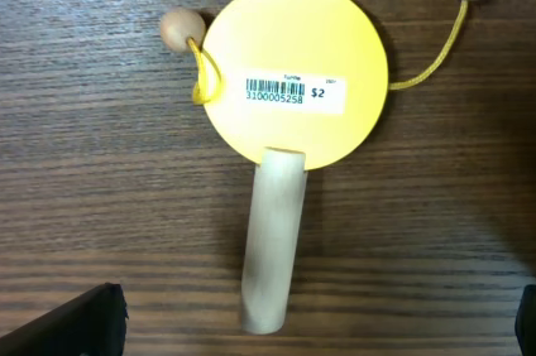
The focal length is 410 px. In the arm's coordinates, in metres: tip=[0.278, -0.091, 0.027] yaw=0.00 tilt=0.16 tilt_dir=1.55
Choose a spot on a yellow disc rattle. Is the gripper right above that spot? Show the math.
Yellow disc rattle: pixel (292, 85)
Going straight down, the gripper lands at: (320, 227)
Offset right in the image ≈ -0.008 m
Offset up in the image ≈ 0.047 m
Image right, in the arm's axes = (cos(yaw), sin(yaw)) = (cos(0.00), sin(0.00)) = (1.000, 0.000)
Image up, in the arm's axes = (-sin(yaw), cos(yaw)) = (0.000, 1.000)
Move = offset right * image right + offset up * image up = -0.008 * (1.000, 0.000) + 0.047 * (0.000, 1.000) = (-0.008, 0.047) m
New position = tip + move = (0.278, -0.091) + (-0.008, 0.047) = (0.270, -0.044) m
Distance to move = sqrt((-0.008)^2 + 0.047^2) = 0.048 m
Lined up (within 0.02 m)? 0.048 >= 0.02, so no
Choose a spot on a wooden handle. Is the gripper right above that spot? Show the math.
Wooden handle: pixel (278, 192)
Going straight down, the gripper lands at: (320, 227)
Offset right in the image ≈ -0.012 m
Offset up in the image ≈ 0.018 m
Image right, in the arm's axes = (cos(yaw), sin(yaw)) = (cos(0.00), sin(0.00)) = (1.000, 0.000)
Image up, in the arm's axes = (-sin(yaw), cos(yaw)) = (0.000, 1.000)
Move = offset right * image right + offset up * image up = -0.012 * (1.000, 0.000) + 0.018 * (0.000, 1.000) = (-0.012, 0.018) m
New position = tip + move = (0.278, -0.091) + (-0.012, 0.018) = (0.266, -0.073) m
Distance to move = sqrt((-0.012)^2 + 0.018^2) = 0.022 m
Lined up (within 0.02 m)? 0.022 >= 0.02, so no
